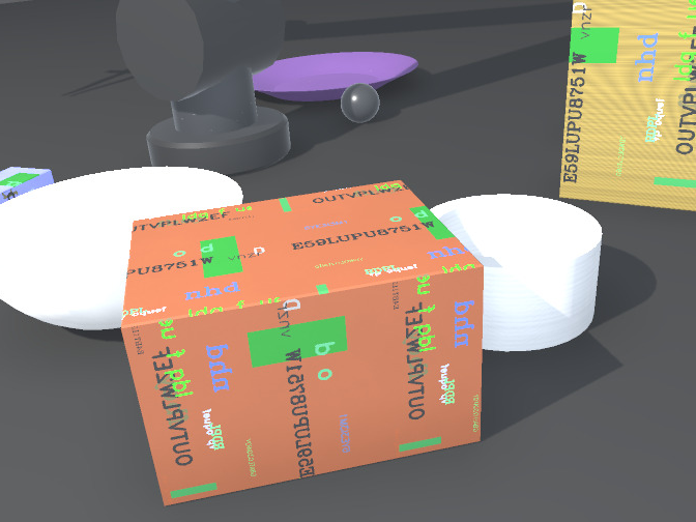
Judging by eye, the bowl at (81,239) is 48 centimetres from the camera.
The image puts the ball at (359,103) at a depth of 75 centimetres.
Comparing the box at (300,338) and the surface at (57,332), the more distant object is the surface at (57,332).
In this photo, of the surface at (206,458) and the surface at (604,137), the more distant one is the surface at (604,137).
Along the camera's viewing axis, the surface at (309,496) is 28 centimetres out.
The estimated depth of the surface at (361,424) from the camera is 28 centimetres.
